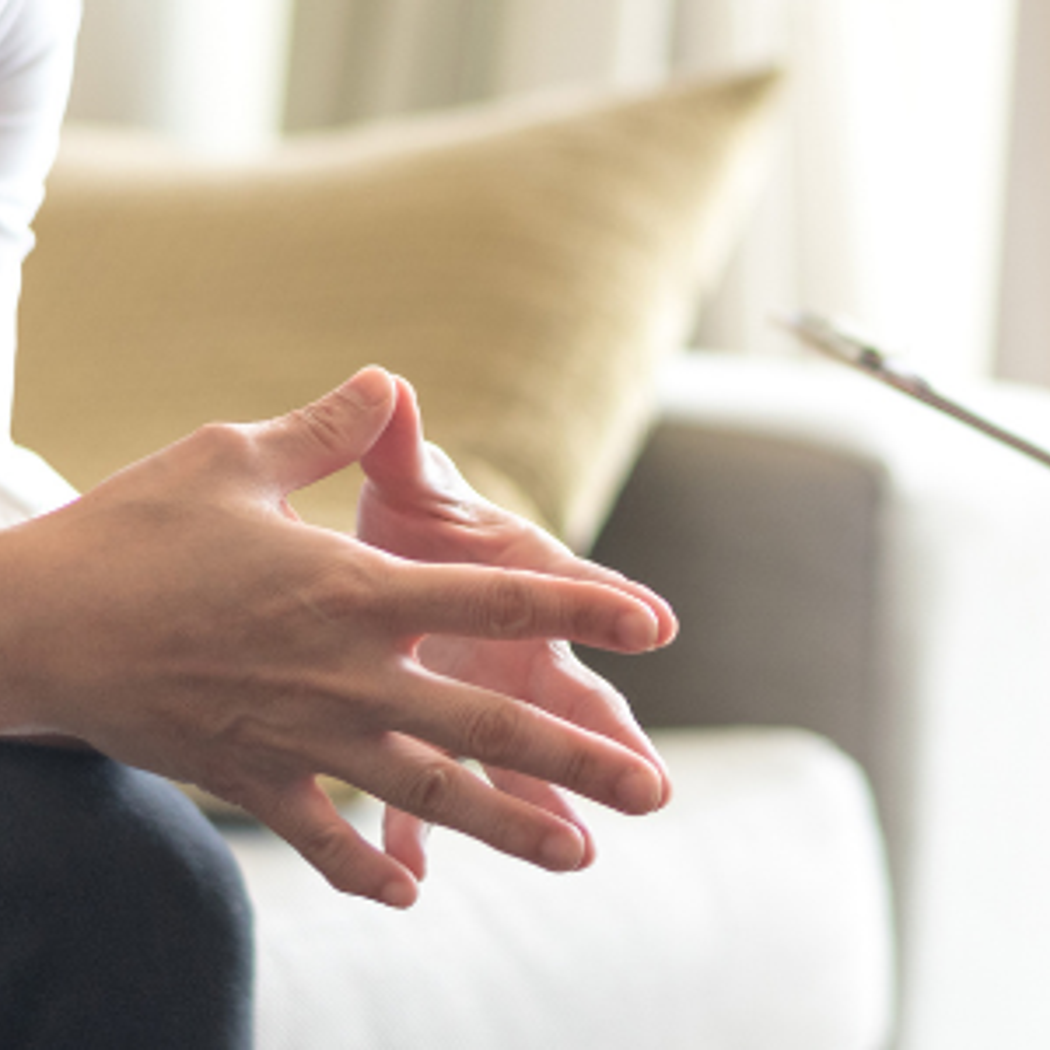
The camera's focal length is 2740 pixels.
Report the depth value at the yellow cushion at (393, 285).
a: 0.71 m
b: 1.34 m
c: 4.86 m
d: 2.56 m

b

